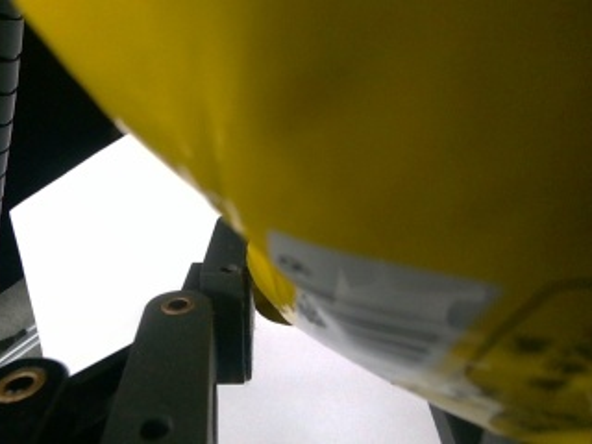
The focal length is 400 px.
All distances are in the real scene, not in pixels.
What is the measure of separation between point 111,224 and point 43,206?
104mm

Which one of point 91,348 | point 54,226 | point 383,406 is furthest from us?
point 54,226

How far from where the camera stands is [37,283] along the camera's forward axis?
1.010 ft

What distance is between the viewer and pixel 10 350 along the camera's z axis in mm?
1176

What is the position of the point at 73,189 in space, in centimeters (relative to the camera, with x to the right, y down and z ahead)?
(-21.8, -3.2, 37.9)

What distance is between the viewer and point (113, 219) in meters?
0.33

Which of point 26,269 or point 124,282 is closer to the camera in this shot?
point 124,282

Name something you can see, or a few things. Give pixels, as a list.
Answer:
- bag (400, 139)

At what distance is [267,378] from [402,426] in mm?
69

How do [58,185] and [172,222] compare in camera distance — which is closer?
[172,222]

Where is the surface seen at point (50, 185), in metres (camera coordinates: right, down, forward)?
(-0.252, -0.037, 0.397)

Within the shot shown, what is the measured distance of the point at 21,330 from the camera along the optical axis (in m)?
1.21

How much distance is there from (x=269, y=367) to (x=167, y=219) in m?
0.15

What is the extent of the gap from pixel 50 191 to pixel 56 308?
0.16 meters

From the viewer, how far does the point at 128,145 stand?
0.41m

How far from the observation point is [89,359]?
246mm

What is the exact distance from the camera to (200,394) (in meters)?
0.06

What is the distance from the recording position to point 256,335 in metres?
0.22
